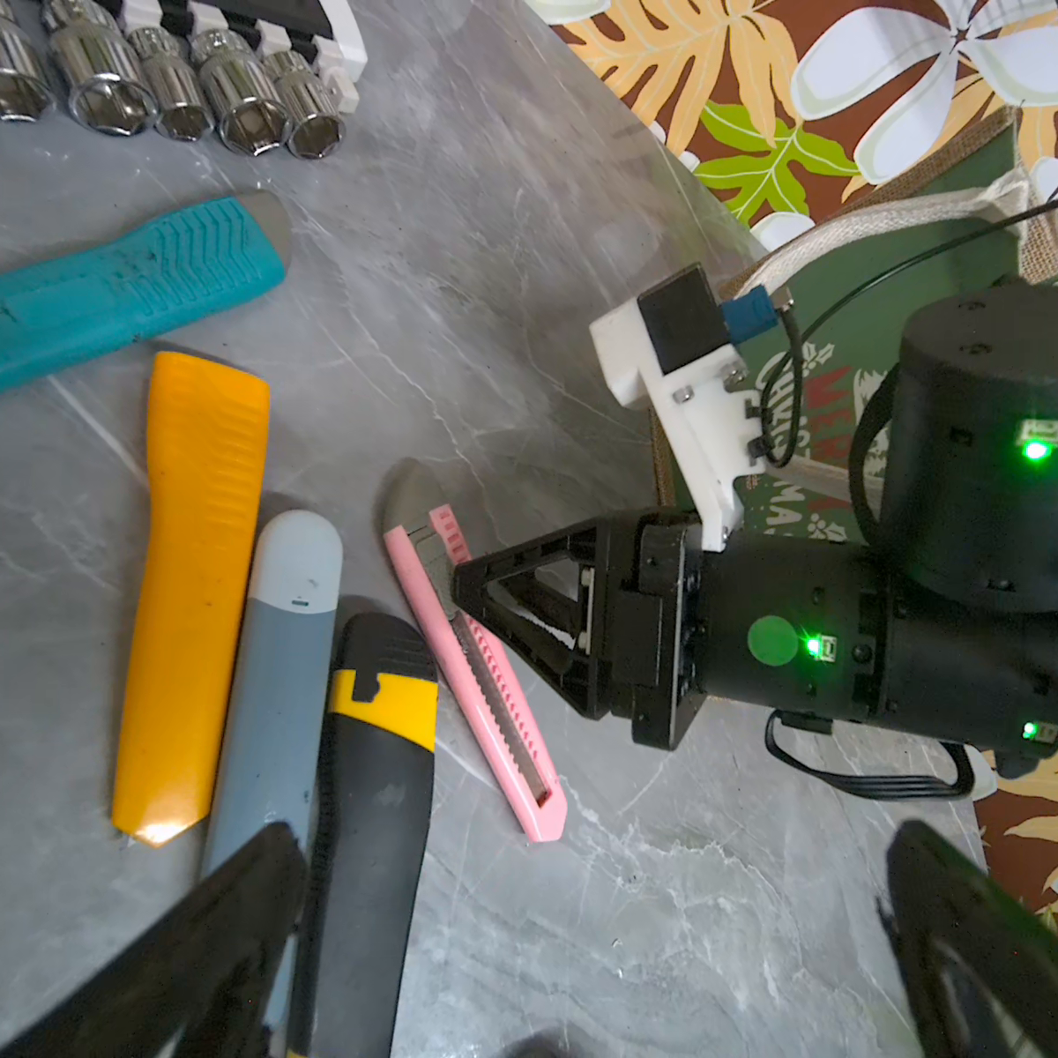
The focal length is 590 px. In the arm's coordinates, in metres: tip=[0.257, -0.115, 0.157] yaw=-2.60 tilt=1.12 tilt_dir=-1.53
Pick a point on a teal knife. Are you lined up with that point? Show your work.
Teal knife: pixel (63, 328)
Going straight down, the gripper lands at: (269, 842)
Offset right in the picture: about -0.092 m
Offset up in the picture: about 0.129 m
Picture right, in the arm's axes = (cos(yaw), sin(yaw)) = (cos(-2.60), sin(-2.60)) = (-0.857, -0.516)
Picture up, in the arm's axes = (-sin(yaw), cos(yaw)) = (0.516, -0.857)
Move = offset right * picture right + offset up * picture up = -0.092 * (-0.857, -0.516) + 0.129 * (0.516, -0.857) = (0.145, -0.063) m
Goal = tip + move = (0.257, -0.115) + (0.145, -0.063) = (0.402, -0.178) m
Distance to move = sqrt(0.145^2 + (-0.063)^2) = 0.158 m
Lined up (within 0.02 m)? 0.158 >= 0.02, so no
